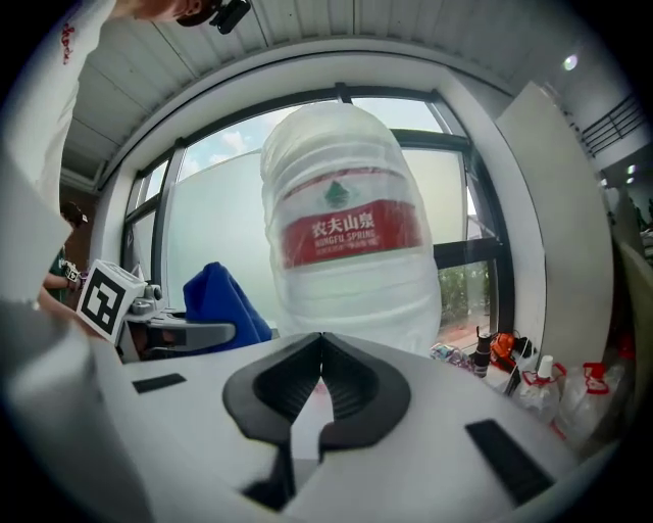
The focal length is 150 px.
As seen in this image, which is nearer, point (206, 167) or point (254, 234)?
point (254, 234)

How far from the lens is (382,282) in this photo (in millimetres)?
148

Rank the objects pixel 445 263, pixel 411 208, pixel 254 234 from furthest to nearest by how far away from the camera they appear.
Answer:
pixel 254 234 > pixel 445 263 > pixel 411 208

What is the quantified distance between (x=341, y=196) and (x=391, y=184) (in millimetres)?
63

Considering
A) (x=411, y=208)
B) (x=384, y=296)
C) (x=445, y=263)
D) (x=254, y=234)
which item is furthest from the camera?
(x=254, y=234)

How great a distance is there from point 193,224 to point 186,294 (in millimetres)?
1217

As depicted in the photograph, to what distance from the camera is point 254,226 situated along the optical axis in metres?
0.907

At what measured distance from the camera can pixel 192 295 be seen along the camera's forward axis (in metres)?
0.158

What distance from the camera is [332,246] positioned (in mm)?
158

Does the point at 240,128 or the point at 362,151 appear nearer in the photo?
the point at 362,151

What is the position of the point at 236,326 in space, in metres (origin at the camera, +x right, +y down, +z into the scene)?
(-0.114, 0.085, 0.172)

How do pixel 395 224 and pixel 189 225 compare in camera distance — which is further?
pixel 189 225

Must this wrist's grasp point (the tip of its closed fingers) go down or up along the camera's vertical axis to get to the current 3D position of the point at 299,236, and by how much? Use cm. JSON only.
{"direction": "up", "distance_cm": 8.0}

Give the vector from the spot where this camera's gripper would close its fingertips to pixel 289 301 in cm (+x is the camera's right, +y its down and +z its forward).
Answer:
(-4.0, 0.1, 8.5)

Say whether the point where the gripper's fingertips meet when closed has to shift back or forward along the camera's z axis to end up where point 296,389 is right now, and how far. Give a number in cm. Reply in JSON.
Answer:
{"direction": "back", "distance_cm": 3.2}

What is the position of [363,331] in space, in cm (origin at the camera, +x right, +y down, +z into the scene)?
(3.9, 7.3, 14.6)

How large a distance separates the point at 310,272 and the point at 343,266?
0.037 meters

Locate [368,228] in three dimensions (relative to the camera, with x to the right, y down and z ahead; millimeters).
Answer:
(44, -32, 153)

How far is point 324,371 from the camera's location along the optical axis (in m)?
0.096

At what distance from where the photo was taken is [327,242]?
0.525 ft

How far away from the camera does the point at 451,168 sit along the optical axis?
0.889 meters

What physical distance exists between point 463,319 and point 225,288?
1.549 metres

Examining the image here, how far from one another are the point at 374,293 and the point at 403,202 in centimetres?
11.0

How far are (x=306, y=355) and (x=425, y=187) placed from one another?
123.3cm

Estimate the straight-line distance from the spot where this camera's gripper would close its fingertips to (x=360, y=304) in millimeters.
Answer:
59

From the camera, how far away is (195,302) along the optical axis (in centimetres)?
15.7

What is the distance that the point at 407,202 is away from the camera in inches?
6.54
